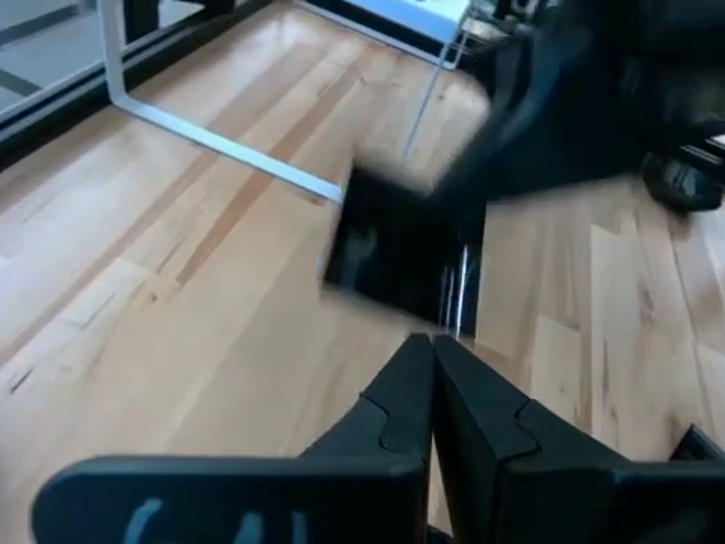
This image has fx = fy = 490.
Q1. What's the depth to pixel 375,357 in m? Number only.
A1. 0.297

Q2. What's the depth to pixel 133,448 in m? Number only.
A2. 0.234

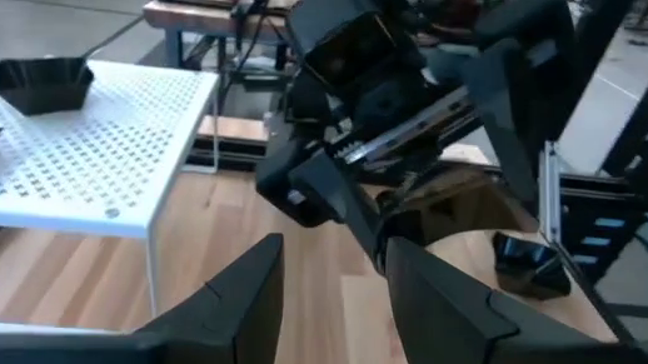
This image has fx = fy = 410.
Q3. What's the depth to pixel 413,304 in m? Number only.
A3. 0.088

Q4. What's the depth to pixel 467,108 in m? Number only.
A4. 0.233

